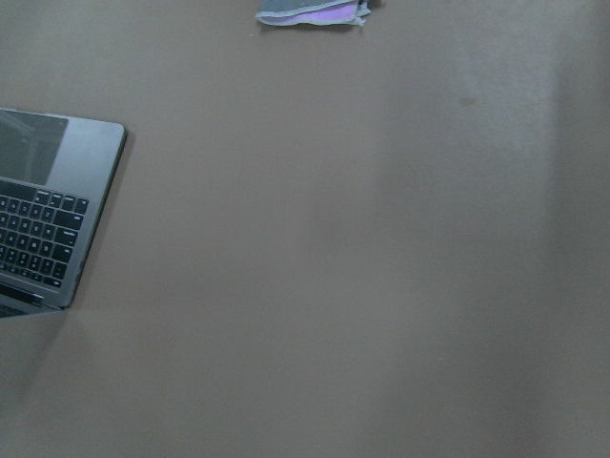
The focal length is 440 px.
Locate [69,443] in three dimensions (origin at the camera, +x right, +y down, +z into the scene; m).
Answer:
(-0.236, 0.215, 0.437)

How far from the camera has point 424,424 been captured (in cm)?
34.4

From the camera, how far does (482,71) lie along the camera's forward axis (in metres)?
0.394

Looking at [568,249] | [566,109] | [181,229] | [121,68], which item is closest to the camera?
[568,249]

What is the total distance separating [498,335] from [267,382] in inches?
7.74

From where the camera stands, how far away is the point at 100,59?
54.5 cm

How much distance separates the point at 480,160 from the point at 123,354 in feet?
1.262

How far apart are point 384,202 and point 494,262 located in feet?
0.339

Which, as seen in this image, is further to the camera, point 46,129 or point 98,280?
point 46,129

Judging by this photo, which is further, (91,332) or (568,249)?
(91,332)

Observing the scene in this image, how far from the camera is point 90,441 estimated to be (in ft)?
1.410

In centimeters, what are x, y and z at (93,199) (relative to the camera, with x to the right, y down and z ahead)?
(-23.4, -3.0, 48.5)

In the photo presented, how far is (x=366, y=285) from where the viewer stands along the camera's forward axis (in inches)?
15.05

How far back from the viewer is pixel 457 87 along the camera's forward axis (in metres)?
0.398

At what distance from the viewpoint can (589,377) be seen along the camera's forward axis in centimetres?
31.8

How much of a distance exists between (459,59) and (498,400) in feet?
0.960

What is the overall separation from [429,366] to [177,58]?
0.422m

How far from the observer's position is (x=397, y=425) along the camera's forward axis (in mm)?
350

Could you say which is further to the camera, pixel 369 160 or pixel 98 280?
pixel 98 280

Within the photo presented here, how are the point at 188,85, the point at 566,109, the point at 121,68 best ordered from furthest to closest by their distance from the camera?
the point at 121,68 → the point at 188,85 → the point at 566,109

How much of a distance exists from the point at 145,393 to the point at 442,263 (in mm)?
303

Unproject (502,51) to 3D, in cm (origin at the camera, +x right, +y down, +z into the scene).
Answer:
(17.5, -15.8, 39.3)

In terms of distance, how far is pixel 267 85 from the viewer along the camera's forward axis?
1.512ft
